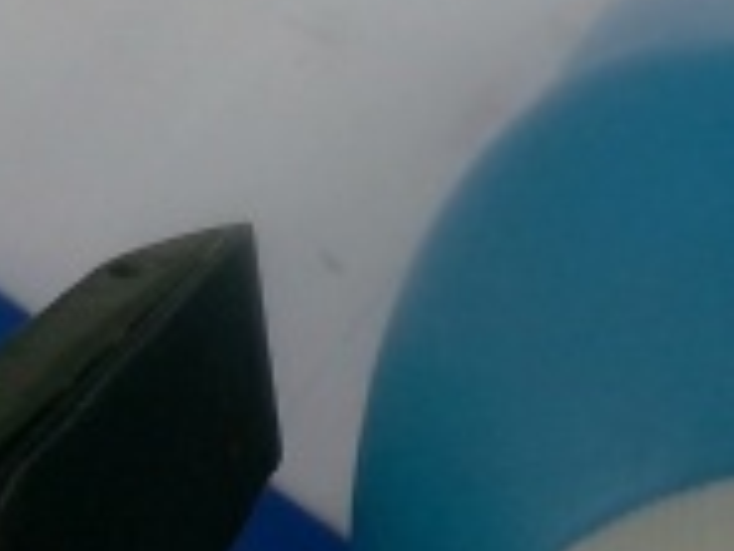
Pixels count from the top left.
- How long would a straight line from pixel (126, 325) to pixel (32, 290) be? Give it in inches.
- 7.0 in
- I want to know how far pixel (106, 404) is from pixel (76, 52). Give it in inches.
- 6.9 in
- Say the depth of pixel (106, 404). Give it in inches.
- 3.2 in
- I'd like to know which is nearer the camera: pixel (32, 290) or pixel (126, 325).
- Pixel (126, 325)
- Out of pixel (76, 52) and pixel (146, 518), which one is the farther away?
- Pixel (76, 52)
